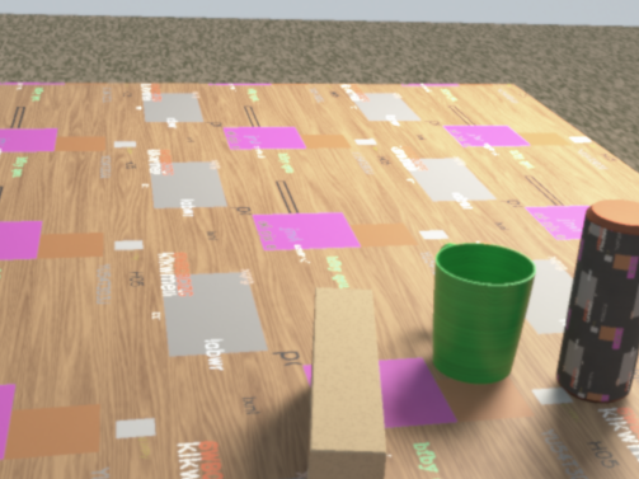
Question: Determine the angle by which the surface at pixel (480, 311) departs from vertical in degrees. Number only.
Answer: 4

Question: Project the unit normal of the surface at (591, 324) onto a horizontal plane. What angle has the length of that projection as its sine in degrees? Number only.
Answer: 90

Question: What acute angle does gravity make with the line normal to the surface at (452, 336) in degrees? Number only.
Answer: 85

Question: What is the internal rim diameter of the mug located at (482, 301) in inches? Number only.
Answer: 3

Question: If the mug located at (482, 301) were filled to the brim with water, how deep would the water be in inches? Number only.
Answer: 3

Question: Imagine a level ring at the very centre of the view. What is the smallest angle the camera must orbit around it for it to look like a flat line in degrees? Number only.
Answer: 24

